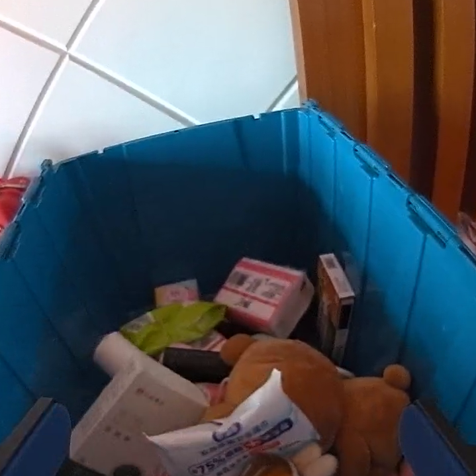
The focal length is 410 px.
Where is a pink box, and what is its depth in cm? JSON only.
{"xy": [267, 290], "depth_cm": 55.0}
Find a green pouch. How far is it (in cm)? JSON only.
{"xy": [177, 325], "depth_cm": 53.4}
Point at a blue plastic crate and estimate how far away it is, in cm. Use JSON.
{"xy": [177, 201], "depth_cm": 61.0}
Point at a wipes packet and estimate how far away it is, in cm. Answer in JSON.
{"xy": [236, 439], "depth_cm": 26.6}
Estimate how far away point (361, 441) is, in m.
0.318
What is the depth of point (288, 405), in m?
0.273
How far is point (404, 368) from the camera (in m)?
0.358
